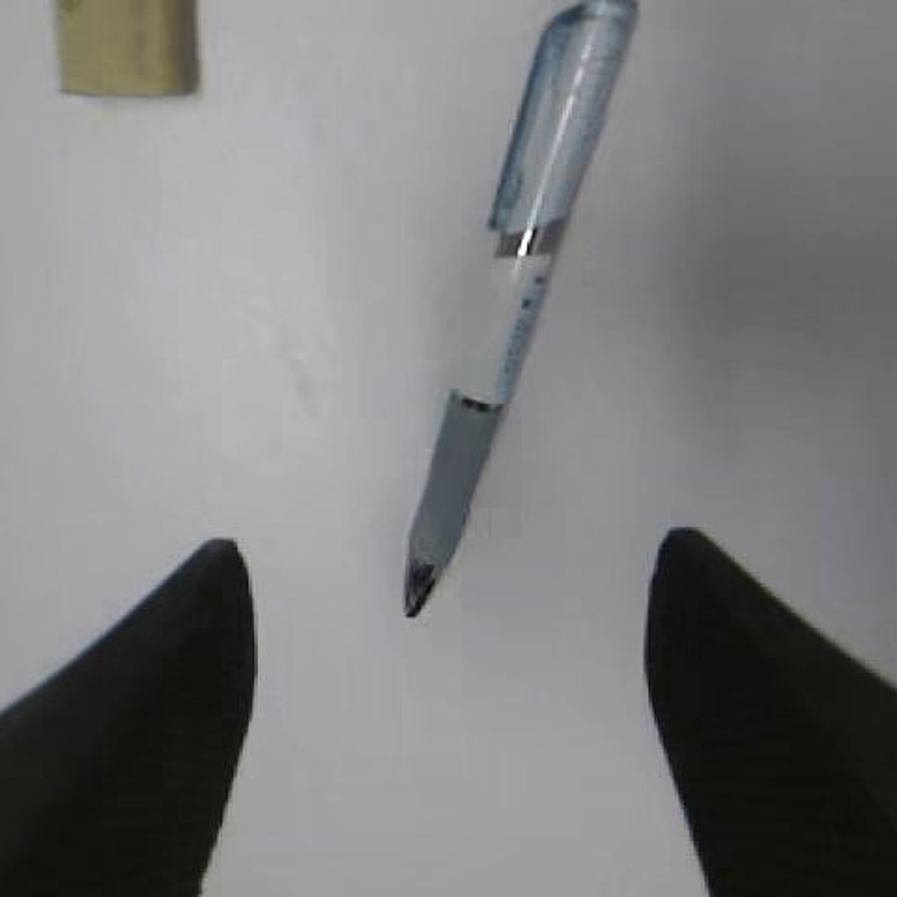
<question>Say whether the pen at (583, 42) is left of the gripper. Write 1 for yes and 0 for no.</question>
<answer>0</answer>
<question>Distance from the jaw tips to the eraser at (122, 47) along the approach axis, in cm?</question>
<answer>8</answer>
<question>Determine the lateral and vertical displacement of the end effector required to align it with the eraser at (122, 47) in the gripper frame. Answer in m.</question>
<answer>left: 0.06, up: 0.06</answer>
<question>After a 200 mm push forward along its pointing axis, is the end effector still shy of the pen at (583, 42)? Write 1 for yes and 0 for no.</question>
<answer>0</answer>
